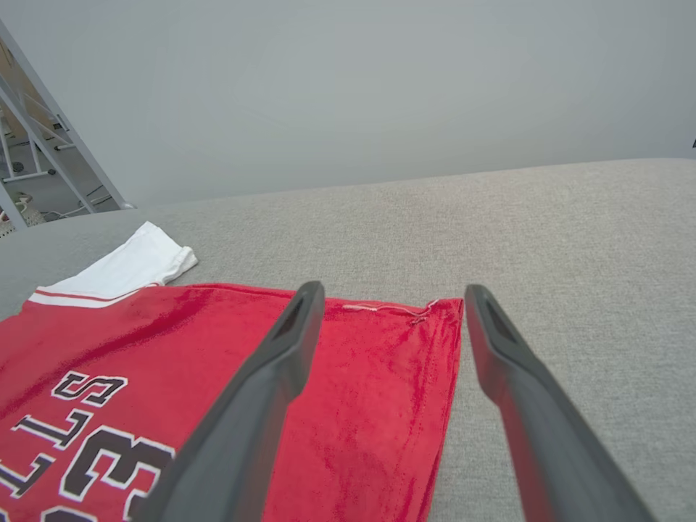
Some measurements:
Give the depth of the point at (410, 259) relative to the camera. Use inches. approx. 12.1 inches
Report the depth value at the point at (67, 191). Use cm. approx. 189.3 centimetres
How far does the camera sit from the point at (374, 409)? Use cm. approx. 21.4 centimetres
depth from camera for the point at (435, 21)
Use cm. approx. 49.5 centimetres
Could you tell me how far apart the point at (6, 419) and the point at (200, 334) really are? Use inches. approx. 6.2 inches
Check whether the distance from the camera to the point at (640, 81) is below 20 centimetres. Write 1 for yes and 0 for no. 0
